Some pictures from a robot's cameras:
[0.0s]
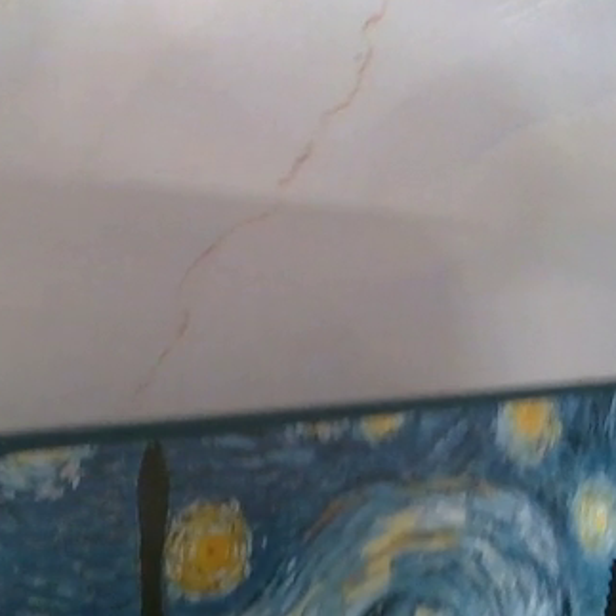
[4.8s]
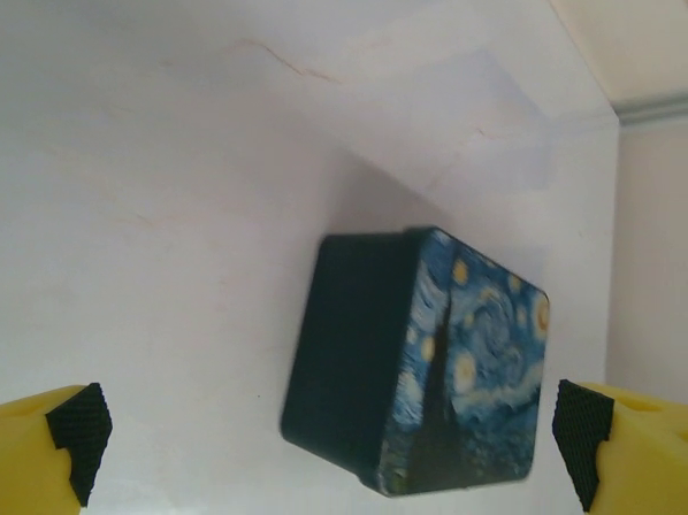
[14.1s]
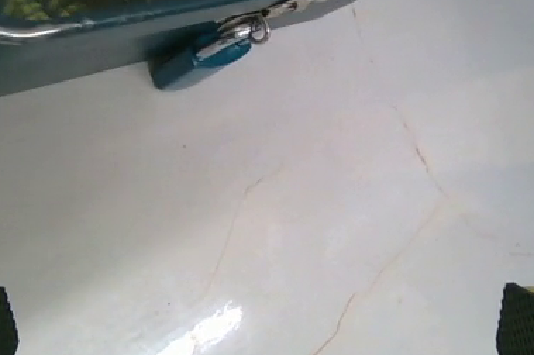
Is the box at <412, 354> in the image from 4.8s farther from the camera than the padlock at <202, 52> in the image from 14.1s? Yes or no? Yes.
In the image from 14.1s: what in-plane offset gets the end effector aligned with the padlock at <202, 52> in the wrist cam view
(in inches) 0.6 inches left / 0.7 inches up.
